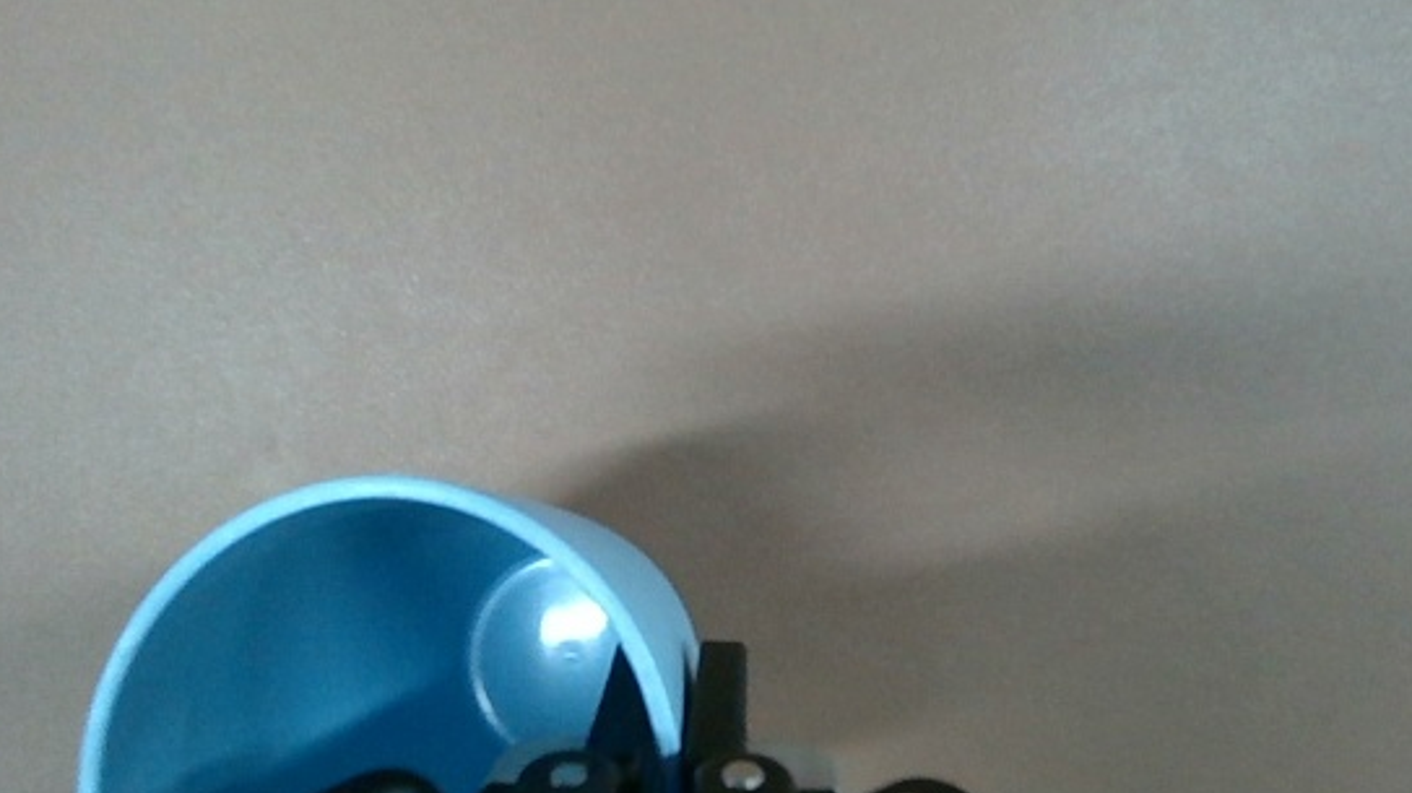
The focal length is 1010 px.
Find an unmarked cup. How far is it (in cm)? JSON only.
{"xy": [375, 622], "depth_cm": 17.7}
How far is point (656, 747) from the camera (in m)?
0.130
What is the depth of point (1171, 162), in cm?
23.6
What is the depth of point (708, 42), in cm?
23.0
